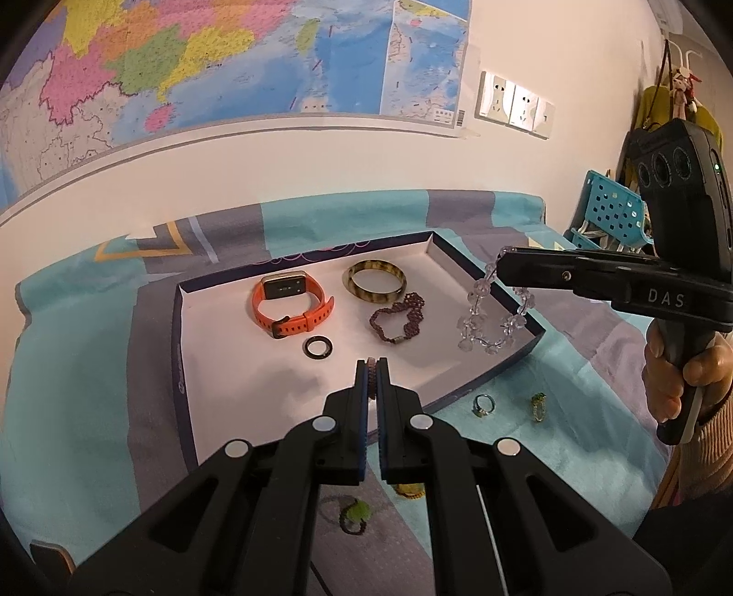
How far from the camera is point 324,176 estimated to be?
0.346m

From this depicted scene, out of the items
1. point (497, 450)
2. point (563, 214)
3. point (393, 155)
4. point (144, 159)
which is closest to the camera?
point (497, 450)

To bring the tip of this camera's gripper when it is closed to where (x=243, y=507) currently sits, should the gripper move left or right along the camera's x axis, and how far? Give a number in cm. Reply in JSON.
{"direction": "left", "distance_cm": 3.1}

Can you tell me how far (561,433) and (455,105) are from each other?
44.8cm

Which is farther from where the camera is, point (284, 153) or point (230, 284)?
point (284, 153)

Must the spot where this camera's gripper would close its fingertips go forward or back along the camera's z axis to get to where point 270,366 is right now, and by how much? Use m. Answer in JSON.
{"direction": "forward", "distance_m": 0.073}

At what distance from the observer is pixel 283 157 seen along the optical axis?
0.307 m

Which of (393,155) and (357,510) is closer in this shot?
(357,510)

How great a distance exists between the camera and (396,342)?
0.235m

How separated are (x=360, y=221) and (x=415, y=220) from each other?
9.7 cm

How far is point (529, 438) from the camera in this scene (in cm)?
17.6

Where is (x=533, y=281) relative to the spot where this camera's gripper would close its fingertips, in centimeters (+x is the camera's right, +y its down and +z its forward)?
(8.8, -4.2, 0.1)

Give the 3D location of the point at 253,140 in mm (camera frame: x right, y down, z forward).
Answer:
(-136, -182, 275)

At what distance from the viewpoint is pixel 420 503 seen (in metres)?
0.140

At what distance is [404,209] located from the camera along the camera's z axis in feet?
1.347

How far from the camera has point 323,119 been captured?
0.971ft

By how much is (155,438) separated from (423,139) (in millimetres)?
473

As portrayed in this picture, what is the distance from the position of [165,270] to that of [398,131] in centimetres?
36.5

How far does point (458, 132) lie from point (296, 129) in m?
0.260

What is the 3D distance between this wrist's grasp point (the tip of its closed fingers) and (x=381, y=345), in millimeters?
104

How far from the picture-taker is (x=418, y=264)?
1.095 ft

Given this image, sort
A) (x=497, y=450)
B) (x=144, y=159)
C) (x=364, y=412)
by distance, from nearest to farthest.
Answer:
(x=497, y=450) < (x=364, y=412) < (x=144, y=159)

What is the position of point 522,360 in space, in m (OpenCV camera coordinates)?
(0.146, 0.061, 0.236)

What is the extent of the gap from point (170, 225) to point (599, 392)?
1.703 feet

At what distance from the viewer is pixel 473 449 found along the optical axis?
0.233 feet

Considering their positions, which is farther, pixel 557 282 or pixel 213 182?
pixel 213 182

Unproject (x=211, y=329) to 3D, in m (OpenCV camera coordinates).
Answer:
(-0.139, 0.030, 0.220)
